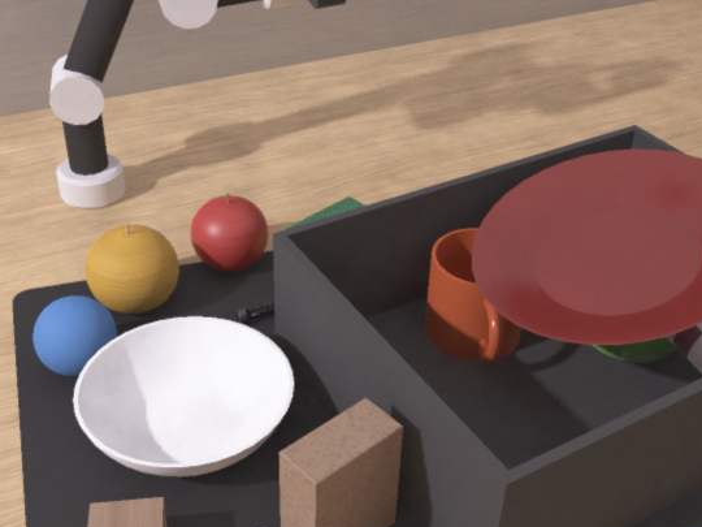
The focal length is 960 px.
camera-to-plate at (622, 246) distance: 30.9 inches.
which farther the bowl at (183, 396) vs the box at (339, 487): The bowl.
the spot at (693, 306) range from camera: 27.7 inches.
the box at (339, 487) distance from the bowl at (183, 396): 8.6 inches.
distance between the plate at (622, 246) and the spot at (9, 159): 27.3 inches.
the spot at (681, 199) distance to camera: 31.4 inches.
relative depth the spot at (592, 310) wrt the spot at (304, 441): 5.0 inches.
3D distance between the spot at (505, 227) and the spot at (304, 441): 11.9 inches.
